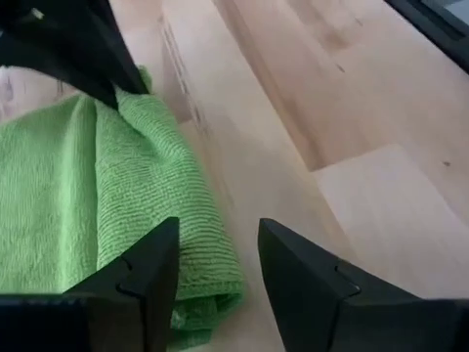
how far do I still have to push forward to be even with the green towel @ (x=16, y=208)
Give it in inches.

2.3

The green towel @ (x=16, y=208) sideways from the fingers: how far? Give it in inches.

left by 4.3

